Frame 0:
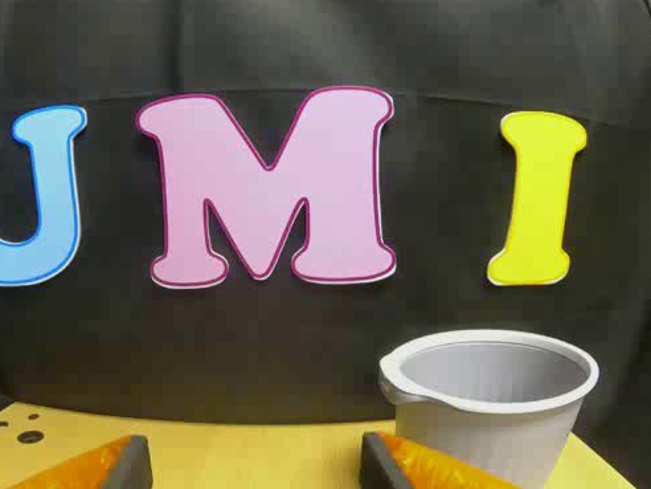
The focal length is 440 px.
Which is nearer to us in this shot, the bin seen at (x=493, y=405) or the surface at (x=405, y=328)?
bin seen at (x=493, y=405)
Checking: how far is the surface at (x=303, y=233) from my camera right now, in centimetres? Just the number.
55.6
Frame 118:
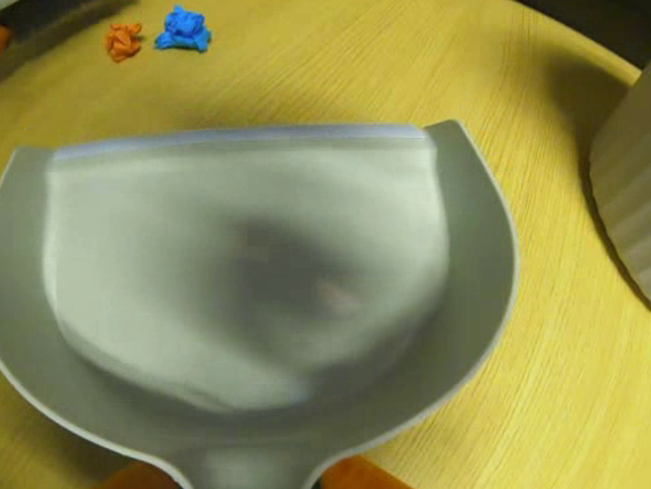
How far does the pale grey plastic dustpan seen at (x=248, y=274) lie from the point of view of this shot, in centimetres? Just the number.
16.7
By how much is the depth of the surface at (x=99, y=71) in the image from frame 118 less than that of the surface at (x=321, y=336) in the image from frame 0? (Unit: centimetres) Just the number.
35.3
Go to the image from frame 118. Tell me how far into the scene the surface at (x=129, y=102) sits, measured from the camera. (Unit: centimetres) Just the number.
22.9
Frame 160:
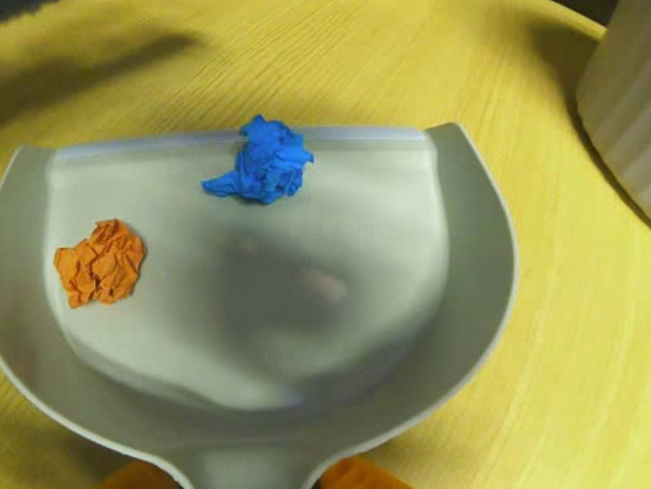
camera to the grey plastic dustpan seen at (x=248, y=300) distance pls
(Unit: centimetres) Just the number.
16.0
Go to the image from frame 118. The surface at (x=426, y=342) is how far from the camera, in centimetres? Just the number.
15.4
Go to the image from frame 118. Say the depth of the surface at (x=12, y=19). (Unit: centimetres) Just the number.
20.1
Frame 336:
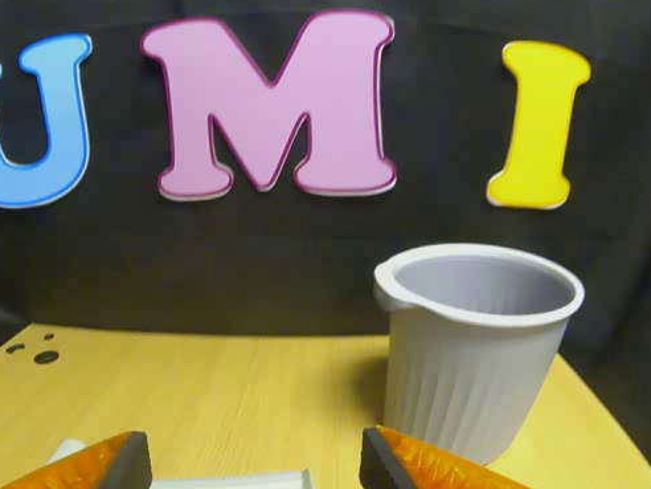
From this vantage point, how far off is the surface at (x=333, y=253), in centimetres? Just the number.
49.8
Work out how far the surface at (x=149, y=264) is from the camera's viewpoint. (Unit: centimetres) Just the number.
49.4
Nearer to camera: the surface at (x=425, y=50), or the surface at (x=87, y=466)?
surface at (x=87, y=466)
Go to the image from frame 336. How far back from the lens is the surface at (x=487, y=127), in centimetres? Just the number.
42.9
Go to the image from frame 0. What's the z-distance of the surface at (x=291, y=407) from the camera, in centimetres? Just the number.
62.7
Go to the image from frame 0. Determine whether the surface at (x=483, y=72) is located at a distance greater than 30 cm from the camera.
Yep.
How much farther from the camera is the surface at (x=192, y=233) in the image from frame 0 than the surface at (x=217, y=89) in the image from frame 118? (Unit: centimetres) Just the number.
30.0
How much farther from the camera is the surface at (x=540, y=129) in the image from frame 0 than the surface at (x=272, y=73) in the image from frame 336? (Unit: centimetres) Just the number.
15.8
